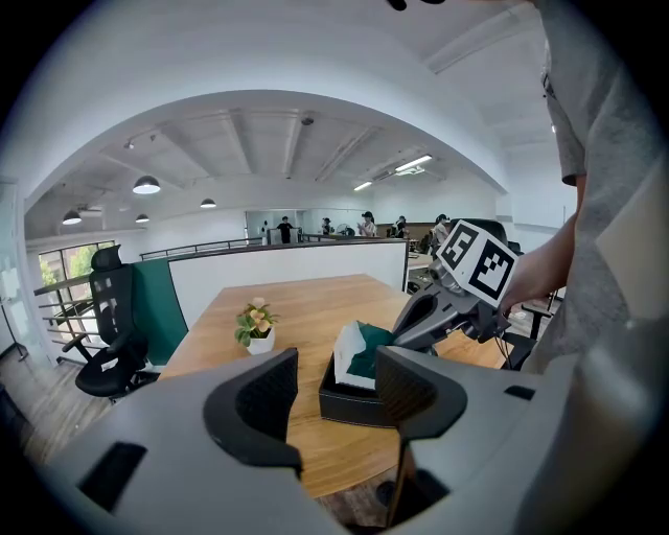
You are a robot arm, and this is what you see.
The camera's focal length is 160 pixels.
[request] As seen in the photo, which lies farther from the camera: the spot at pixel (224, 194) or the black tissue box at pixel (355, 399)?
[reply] The spot at pixel (224, 194)
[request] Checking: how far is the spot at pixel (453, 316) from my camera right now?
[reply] 0.15 m
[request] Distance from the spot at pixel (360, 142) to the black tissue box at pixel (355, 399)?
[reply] 4.59 m
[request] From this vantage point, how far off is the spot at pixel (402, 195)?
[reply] 4.96 m
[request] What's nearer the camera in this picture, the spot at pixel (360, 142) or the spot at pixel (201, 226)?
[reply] The spot at pixel (360, 142)
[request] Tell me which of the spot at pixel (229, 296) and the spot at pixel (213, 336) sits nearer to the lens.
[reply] The spot at pixel (213, 336)
